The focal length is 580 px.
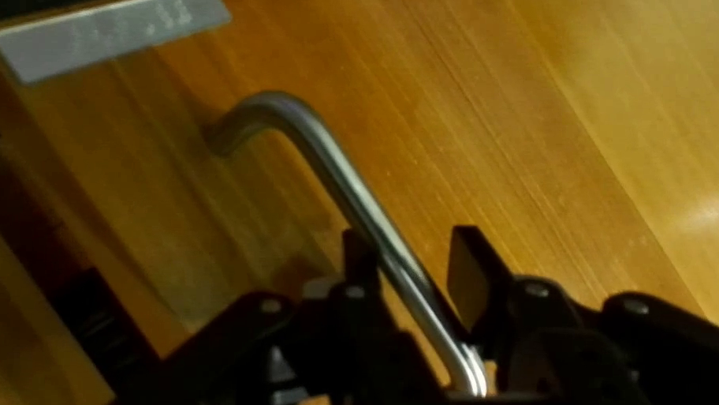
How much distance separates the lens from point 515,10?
36.5 centimetres

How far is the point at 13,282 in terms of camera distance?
0.163 metres

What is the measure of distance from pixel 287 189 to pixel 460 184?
0.104m

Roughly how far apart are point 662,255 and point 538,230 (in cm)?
11.6

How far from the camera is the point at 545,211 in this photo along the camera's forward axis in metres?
0.319

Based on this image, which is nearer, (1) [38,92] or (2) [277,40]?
(1) [38,92]

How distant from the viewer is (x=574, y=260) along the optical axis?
0.320 metres

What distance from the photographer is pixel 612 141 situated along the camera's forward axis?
383mm

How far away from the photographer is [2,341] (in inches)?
6.18

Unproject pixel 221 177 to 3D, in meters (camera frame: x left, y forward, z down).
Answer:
(0.048, 0.198, -0.009)

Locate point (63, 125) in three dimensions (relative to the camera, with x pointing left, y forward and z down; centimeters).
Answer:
(9.2, 17.3, -2.4)

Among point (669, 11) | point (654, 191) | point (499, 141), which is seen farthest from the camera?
point (669, 11)

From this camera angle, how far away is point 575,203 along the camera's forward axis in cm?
33.8

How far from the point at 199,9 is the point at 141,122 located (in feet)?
0.179

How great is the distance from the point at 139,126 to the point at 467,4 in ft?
0.718

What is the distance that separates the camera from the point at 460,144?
294mm

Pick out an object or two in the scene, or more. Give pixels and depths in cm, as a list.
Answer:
- handle [350,185]: 16.3 cm

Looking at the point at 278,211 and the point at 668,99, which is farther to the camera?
the point at 668,99
